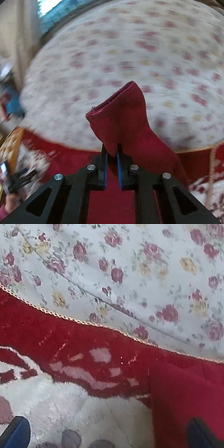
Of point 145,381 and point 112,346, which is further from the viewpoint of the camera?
point 112,346

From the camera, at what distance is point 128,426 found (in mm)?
185

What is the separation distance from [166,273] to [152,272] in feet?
0.067

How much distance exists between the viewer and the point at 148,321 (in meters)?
0.315

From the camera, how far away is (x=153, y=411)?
0.182m

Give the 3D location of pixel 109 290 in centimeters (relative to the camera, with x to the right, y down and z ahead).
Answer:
(-0.3, -6.8, 31.3)

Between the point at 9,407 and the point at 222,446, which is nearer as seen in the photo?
the point at 222,446

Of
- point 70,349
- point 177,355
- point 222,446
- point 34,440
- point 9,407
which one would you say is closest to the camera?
point 222,446

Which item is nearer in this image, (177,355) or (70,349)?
(70,349)

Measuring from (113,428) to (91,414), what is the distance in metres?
0.025

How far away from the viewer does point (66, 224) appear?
0.313m

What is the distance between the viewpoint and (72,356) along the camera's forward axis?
263 millimetres

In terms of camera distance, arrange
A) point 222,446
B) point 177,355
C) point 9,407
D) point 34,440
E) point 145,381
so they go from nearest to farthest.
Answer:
point 222,446 → point 34,440 → point 9,407 → point 145,381 → point 177,355

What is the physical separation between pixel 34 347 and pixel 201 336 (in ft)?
0.800

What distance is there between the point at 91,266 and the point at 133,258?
6.4 centimetres

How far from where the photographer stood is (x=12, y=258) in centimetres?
32.8

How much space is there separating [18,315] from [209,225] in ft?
1.084

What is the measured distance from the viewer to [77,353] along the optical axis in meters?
0.265

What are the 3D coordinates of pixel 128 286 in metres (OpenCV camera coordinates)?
(0.023, -0.073, 0.307)

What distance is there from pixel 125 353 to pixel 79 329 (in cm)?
8.1

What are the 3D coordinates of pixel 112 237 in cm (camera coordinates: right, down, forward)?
(0.0, -15.3, 30.6)

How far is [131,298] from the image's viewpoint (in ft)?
1.017

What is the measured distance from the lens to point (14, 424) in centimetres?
9.5
